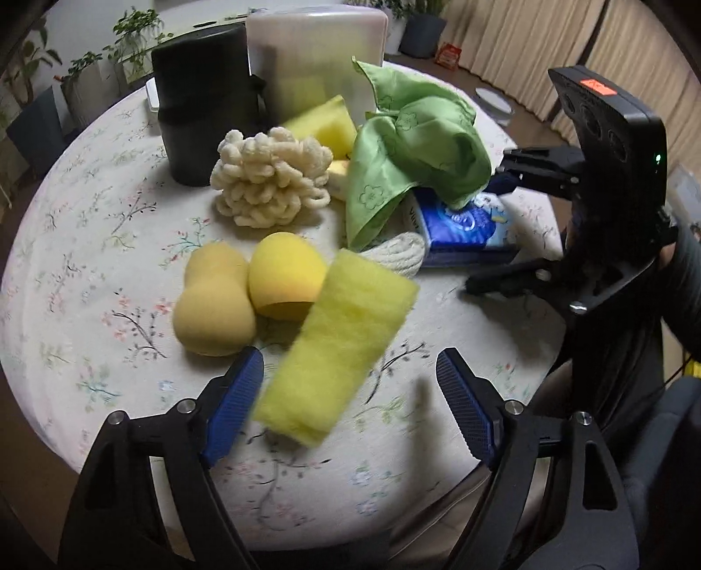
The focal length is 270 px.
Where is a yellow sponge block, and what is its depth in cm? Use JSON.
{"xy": [363, 303], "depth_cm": 7.3}
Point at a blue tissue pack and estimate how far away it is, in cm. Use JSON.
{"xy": [473, 234], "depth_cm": 15.0}
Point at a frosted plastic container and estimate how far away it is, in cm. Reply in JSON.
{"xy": [302, 50], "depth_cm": 13.6}
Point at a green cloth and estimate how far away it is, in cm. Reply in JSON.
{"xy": [419, 139], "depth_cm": 12.8}
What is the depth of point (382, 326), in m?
0.074
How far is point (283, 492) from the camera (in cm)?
9.4
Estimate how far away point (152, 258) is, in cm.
14.3
